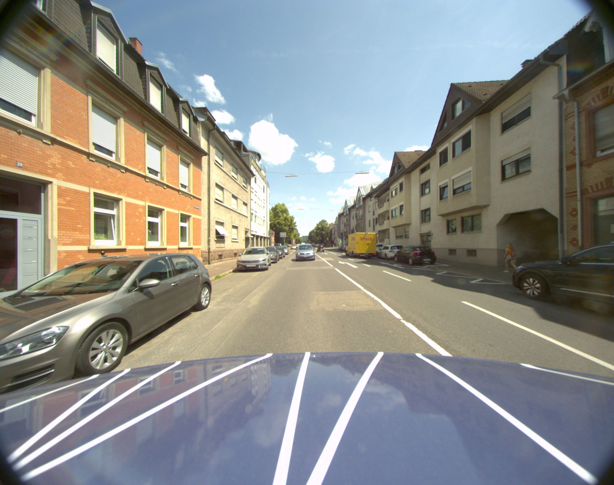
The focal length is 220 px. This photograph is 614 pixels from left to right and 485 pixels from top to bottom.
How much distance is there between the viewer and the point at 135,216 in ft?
30.4

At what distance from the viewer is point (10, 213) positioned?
629cm

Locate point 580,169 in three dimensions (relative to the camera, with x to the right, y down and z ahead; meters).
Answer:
(10.89, -3.02, 8.63)

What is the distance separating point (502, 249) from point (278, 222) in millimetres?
55843

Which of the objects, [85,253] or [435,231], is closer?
[85,253]

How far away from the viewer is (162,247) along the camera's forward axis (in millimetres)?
10860

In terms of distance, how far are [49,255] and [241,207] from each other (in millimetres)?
17629

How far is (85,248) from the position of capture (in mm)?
7227

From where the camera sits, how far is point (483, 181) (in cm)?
1341

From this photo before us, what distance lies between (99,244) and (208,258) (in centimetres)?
734

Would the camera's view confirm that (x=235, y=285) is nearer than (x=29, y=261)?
No

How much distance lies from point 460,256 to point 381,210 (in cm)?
1994

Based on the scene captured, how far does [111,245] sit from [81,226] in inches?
55.5

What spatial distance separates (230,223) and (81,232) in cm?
1285

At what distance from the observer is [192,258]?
532 inches

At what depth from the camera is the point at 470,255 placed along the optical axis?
15.3 meters

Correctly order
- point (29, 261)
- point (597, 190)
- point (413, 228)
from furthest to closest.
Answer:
point (413, 228)
point (597, 190)
point (29, 261)

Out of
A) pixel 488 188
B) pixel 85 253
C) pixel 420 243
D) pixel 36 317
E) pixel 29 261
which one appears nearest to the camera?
pixel 36 317

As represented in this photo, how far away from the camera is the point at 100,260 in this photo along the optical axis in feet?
23.5

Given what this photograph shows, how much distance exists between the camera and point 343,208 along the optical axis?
69.8 metres

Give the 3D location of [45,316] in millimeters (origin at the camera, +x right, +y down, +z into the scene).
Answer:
(-3121, 852, 2566)

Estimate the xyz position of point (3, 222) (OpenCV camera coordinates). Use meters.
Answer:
(-7.69, -0.56, 5.44)

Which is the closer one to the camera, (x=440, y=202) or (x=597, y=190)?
(x=597, y=190)
